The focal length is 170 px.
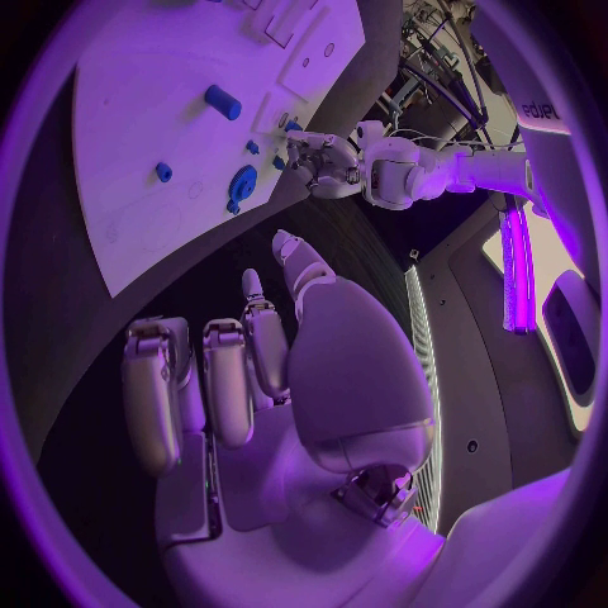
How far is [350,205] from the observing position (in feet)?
7.304

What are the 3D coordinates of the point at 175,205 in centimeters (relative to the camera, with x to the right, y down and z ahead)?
(-15.8, -10.1, 17.1)

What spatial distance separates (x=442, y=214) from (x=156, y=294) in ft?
11.038

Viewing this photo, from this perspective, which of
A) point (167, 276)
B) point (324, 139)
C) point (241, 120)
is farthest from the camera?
point (167, 276)

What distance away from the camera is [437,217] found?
2.096 m

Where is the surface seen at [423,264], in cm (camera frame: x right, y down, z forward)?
(204.0, -52.9, 233.8)

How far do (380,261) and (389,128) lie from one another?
1.342 meters

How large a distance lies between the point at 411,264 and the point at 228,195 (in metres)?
3.011

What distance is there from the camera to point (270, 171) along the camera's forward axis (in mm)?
326

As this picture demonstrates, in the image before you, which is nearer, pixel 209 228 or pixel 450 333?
pixel 209 228

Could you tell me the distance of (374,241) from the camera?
2277 mm

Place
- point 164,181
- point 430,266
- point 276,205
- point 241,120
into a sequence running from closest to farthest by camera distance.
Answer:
point 164,181
point 241,120
point 276,205
point 430,266

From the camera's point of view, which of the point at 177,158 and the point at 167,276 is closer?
the point at 177,158

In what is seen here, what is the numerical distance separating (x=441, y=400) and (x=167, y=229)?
1.804 meters

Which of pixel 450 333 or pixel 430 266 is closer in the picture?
pixel 450 333

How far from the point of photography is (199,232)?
0.259 metres

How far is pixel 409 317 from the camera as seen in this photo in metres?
2.079

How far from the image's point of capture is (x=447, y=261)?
187.9 cm

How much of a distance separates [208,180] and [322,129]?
340 millimetres

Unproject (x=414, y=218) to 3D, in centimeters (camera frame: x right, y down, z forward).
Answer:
(182.5, -108.7, 220.7)

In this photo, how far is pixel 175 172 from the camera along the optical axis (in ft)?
0.436

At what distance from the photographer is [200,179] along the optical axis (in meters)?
0.180

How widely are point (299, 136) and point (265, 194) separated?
0.614 feet
